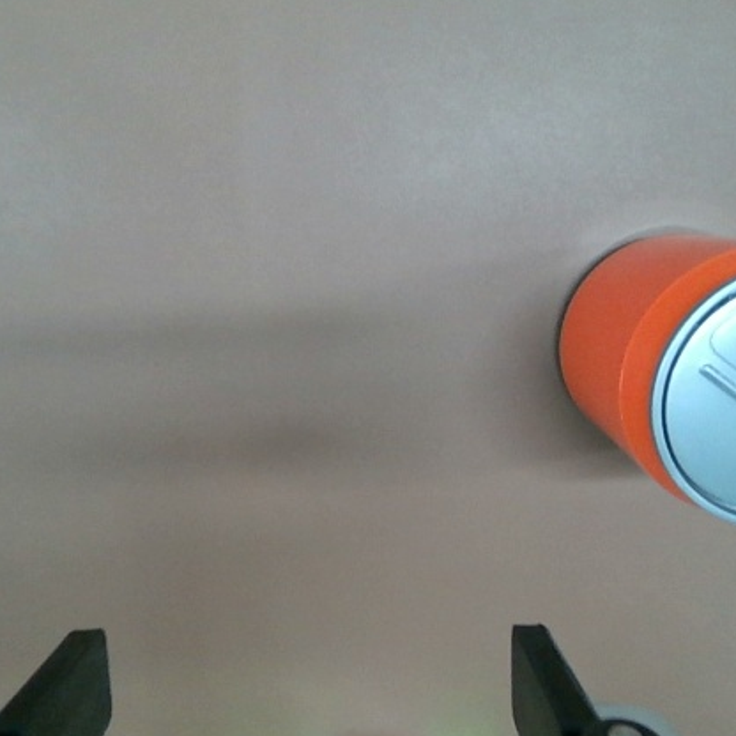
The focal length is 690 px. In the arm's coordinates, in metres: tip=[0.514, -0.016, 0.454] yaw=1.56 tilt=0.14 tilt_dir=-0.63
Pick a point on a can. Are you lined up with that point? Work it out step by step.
Can: at (722, 393)
Where the gripper would land: (381, 336)
Gap right in the image ≈ 0.209 m
Gap up in the image ≈ -0.003 m
Image right, in the arm's axes = (cos(yaw), sin(yaw)) = (cos(1.56), sin(1.56)) = (0.011, 1.000)
Image up, in the arm's axes = (-sin(yaw), cos(yaw)) = (-1.000, 0.011)
Move = gap right × image right + gap up × image up = 0.209 × (0.011, 1.000) + (-0.003) × (-1.000, 0.011) = (0.005, 0.209) m
Target = tip + move = (0.514, -0.016) + (0.005, 0.209) = (0.519, 0.193) m
Length of the move = √(0.005² + 0.209²) = 0.209 m
Lined up (within 0.02 m)? 0.209 ≥ 0.02, so no
